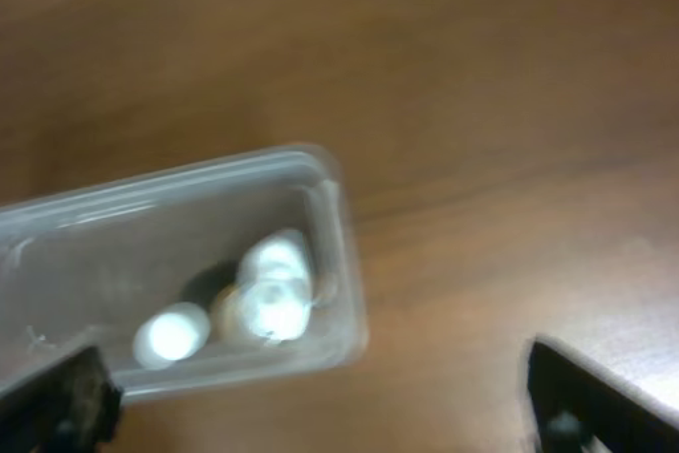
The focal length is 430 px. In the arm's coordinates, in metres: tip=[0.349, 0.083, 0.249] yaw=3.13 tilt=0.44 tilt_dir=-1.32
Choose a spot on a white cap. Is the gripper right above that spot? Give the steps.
White cap: at (171, 338)
Going straight down, the gripper lands at: (338, 253)
Error right in the image ≈ -0.106 m
Error up in the image ≈ -0.050 m
Image right, in the arm's axes = (cos(yaw), sin(yaw)) = (cos(3.13), sin(3.13)) = (-1.000, 0.012)
Image up, in the arm's axes = (-sin(yaw), cos(yaw)) = (-0.012, -1.000)
Move = error right × image right + error up × image up = -0.106 × (-1.000, 0.012) + (-0.050) × (-0.012, -1.000) = (0.107, 0.049) m
New position = tip + move = (0.349, 0.083) + (0.107, 0.049) = (0.456, 0.132) m
Distance to move = √(0.107² + 0.049²) = 0.118 m
Lined up (within 0.02 m)? 0.118 ≥ 0.02, so no
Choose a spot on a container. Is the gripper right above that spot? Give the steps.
Container: at (70, 262)
Going straight down, the gripper lands at: (338, 253)
Error right in the image ≈ -0.237 m
Error up in the image ≈ -0.014 m
Image right, in the arm's axes = (cos(yaw), sin(yaw)) = (cos(3.13), sin(3.13)) = (-1.000, 0.012)
Image up, in the arm's axes = (-sin(yaw), cos(yaw)) = (-0.012, -1.000)
Move = error right × image right + error up × image up = -0.237 × (-1.000, 0.012) + (-0.014) × (-0.012, -1.000) = (0.237, 0.011) m
New position = tip + move = (0.349, 0.083) + (0.237, 0.011) = (0.586, 0.094) m
Distance to move = √(0.237² + 0.011²) = 0.237 m
Lined up (within 0.02 m)? 0.237 ≥ 0.02, so no
